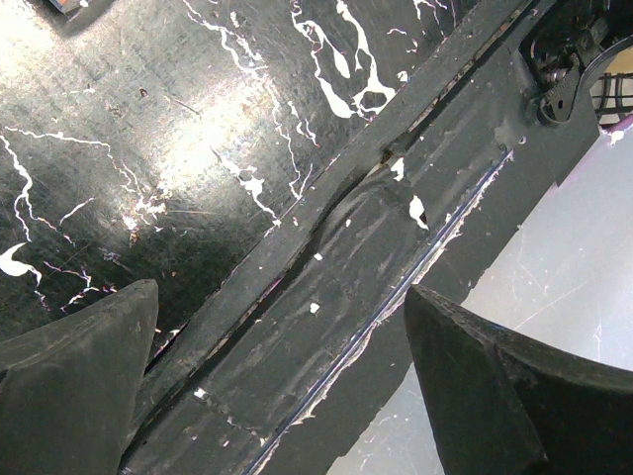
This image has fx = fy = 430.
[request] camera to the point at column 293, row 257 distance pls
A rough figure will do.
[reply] roughly 24 centimeters
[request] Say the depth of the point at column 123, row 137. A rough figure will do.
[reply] roughly 17 centimeters
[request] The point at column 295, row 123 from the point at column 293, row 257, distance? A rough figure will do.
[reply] roughly 7 centimeters
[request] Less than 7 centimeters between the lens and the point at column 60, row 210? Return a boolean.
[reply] false
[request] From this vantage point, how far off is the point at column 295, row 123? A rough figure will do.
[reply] roughly 22 centimeters
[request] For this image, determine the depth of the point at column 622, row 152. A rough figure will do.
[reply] roughly 39 centimeters
